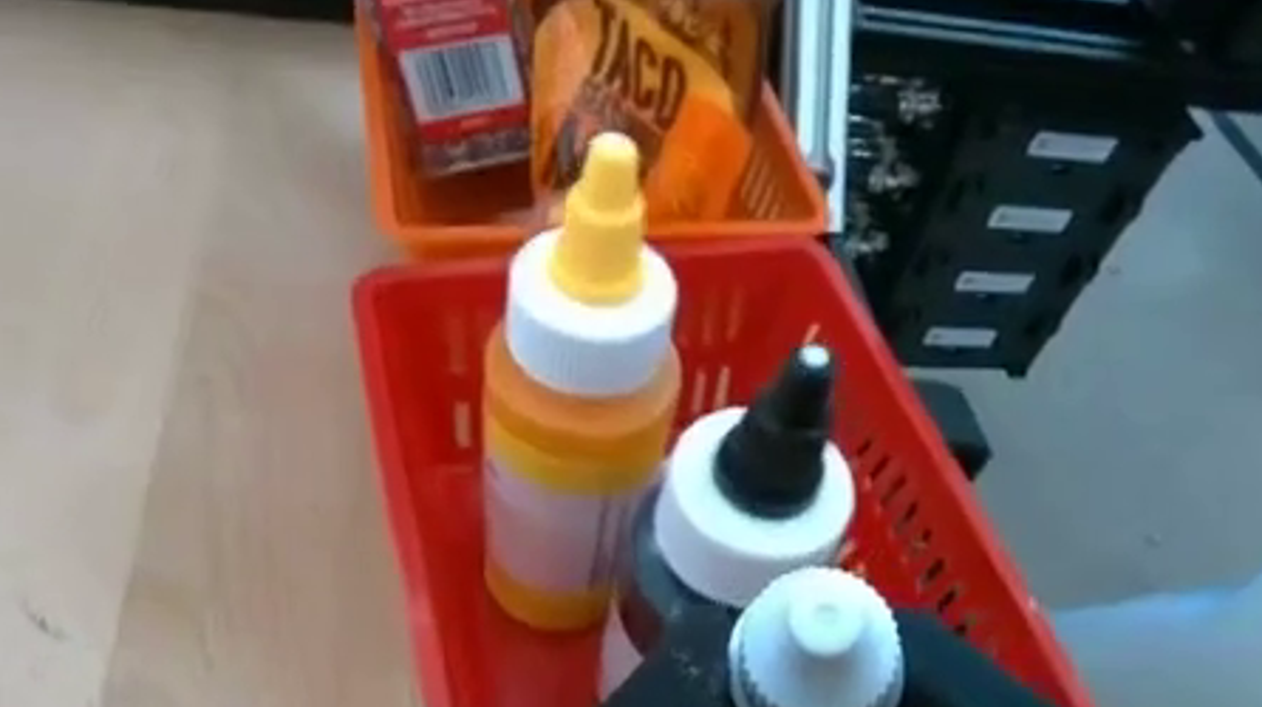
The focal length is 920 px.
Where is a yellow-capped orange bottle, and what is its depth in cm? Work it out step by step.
Location: (570, 419)
Opposite edges: (482, 381), (680, 381)
Apparent size = 680 - 482 = 198 px
Actual size ≈ 3.4 cm
Depth = focal length · actual size / apparent size = 920 · 3.4 / 198 = 15.8 cm
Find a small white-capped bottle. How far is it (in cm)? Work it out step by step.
Location: (807, 665)
Opposite edges: (731, 668), (904, 668)
Apparent size = 904 - 731 = 173 px
Actual size ≈ 1.7 cm
Depth = focal length · actual size / apparent size = 920 · 1.7 / 173 = 9.0 cm
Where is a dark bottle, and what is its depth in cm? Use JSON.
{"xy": [751, 501], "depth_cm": 12.6}
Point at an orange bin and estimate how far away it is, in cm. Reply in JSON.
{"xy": [663, 134], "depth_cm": 22.1}
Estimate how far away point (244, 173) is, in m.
0.288
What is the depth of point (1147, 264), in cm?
183.6
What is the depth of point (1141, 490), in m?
1.448
